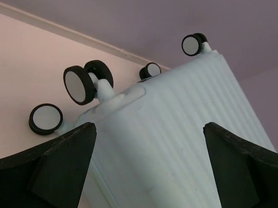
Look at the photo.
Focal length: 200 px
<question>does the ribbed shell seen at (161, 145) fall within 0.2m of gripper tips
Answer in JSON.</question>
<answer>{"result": true}</answer>
